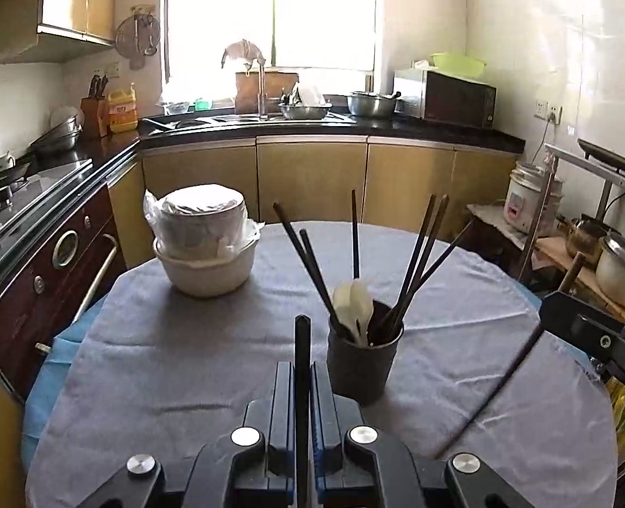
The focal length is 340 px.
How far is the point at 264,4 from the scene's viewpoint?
1378 mm

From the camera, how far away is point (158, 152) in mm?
1064

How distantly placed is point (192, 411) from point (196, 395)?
0.081 ft

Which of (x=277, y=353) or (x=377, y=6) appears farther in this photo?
(x=377, y=6)

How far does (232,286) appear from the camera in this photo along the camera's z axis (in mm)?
533

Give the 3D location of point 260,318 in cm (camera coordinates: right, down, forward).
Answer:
(-7.8, 9.6, 49.2)

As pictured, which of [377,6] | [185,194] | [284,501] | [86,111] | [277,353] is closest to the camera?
[284,501]

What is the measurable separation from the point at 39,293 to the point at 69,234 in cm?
16.5

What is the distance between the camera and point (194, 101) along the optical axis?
5.015 ft

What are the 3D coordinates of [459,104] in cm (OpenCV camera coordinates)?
(70.7, -73.0, 138.5)

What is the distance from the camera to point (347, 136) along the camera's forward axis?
120.1 cm

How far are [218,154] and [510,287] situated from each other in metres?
0.999

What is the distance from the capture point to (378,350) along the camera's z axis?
311 mm

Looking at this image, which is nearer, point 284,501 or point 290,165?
point 284,501

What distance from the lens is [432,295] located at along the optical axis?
0.557 m

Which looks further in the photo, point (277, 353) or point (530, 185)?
point (530, 185)

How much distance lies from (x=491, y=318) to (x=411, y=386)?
0.223 meters

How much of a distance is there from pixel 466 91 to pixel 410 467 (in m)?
1.705

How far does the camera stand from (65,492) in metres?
0.209

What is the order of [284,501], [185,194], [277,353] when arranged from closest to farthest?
[284,501] → [277,353] → [185,194]

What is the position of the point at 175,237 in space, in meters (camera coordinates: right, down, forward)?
(-0.200, -0.028, 0.463)

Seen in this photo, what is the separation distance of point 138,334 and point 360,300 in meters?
0.330

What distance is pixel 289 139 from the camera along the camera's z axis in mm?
1163
